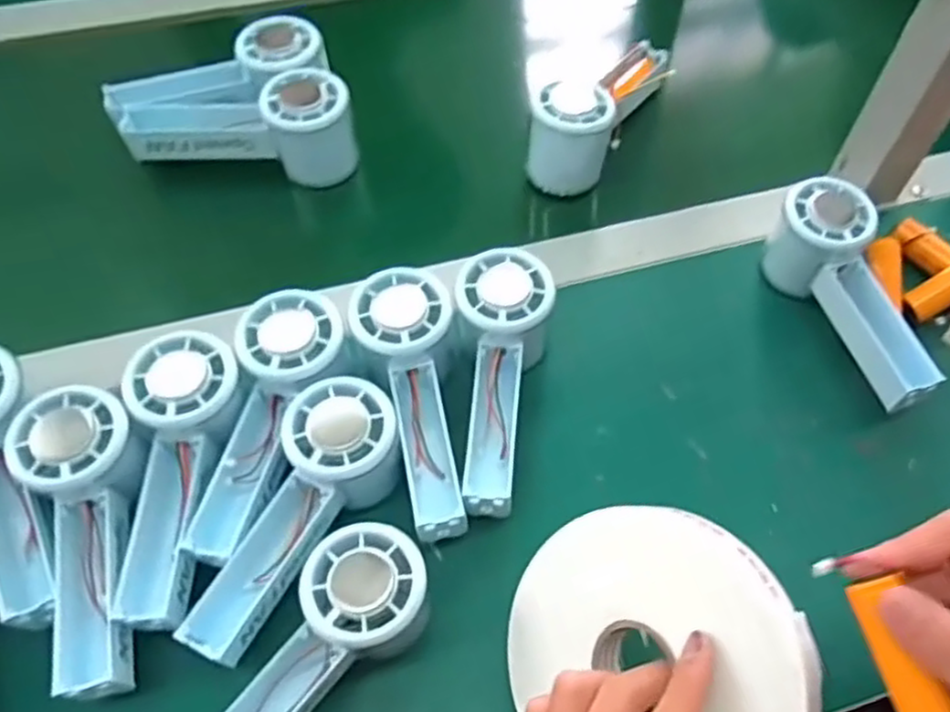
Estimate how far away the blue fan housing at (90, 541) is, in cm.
35.9
